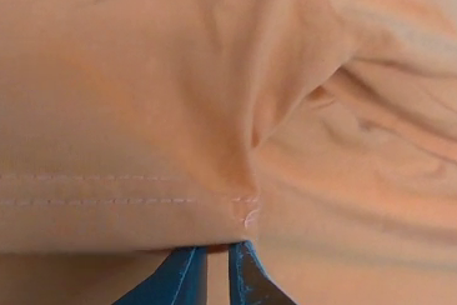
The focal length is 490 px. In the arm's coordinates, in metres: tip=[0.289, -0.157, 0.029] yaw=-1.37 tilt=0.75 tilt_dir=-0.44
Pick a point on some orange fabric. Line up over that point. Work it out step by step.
Orange fabric: at (358, 66)
Where the gripper would land: (217, 244)
Offset right in the picture ≈ 0.057 m
Offset up in the picture ≈ 0.052 m
Picture right, in the arm's axes = (cos(yaw), sin(yaw)) = (cos(-1.37), sin(-1.37)) = (0.199, -0.980)
Picture up, in the arm's axes = (-sin(yaw), cos(yaw)) = (0.980, 0.199)
Move = offset right · picture right + offset up · picture up = 0.057 · (0.199, -0.980) + 0.052 · (0.980, 0.199) = (0.062, -0.046) m
Target = tip + move = (0.289, -0.157) + (0.062, -0.046) = (0.351, -0.203) m
Distance to move = √(0.062² + (-0.046)²) = 0.077 m
Lined up before the move (within 0.02 m)? 0.077 ≥ 0.02, so no
